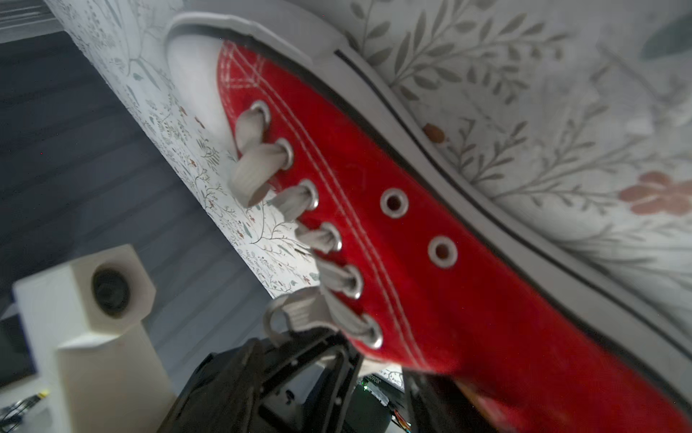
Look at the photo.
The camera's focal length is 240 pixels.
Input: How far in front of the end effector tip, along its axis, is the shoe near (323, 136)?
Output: That'd be 1.9 cm.
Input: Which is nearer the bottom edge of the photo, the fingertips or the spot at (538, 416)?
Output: The spot at (538, 416) is closer to the bottom edge than the fingertips.
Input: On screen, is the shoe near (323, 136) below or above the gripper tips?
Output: The shoe near (323, 136) appears above the gripper tips in the image.
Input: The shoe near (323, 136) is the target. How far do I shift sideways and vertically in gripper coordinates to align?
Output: Shift 0.5 cm to the left and 7.3 cm up.
